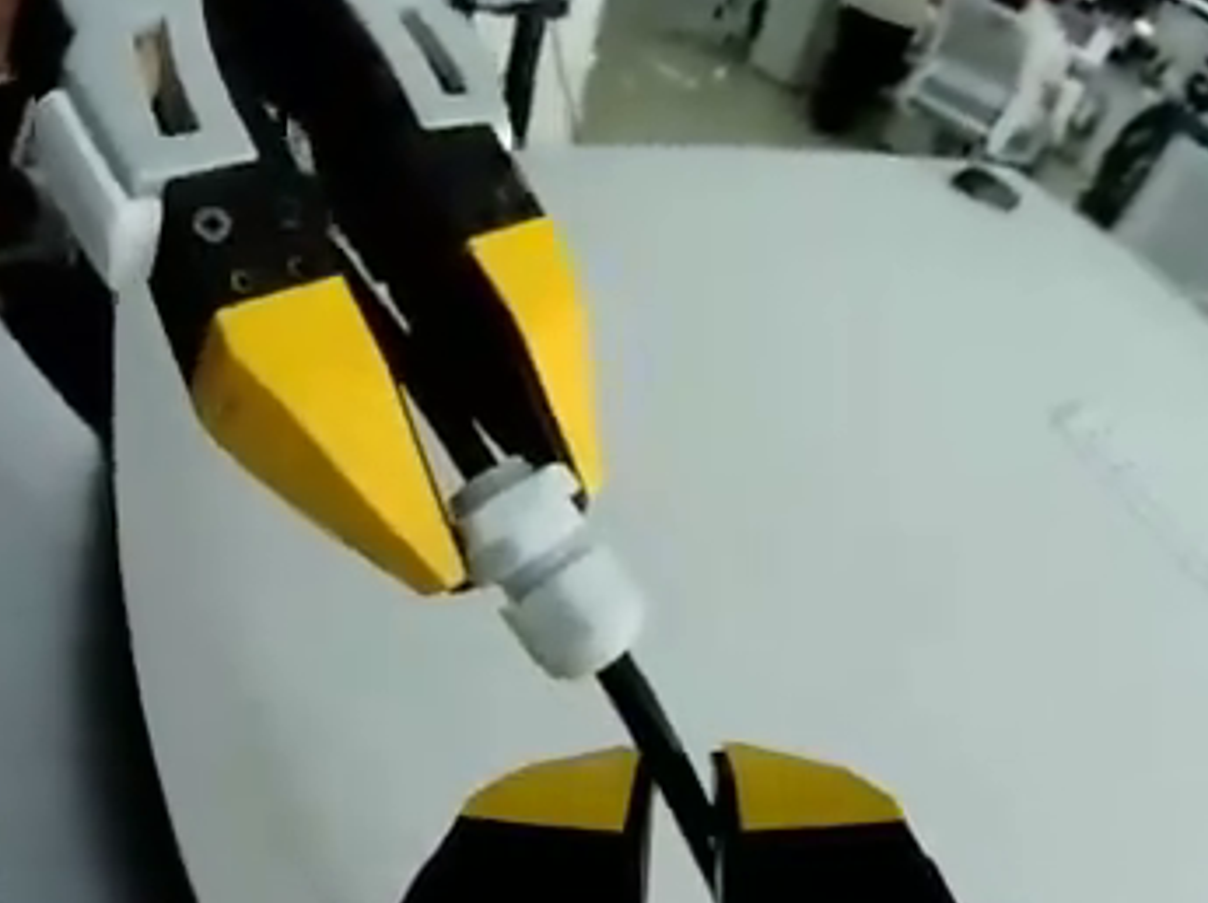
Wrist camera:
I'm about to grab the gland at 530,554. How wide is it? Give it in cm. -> 1.7
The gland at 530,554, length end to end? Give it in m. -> 0.033
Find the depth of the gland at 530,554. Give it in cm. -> 10.2
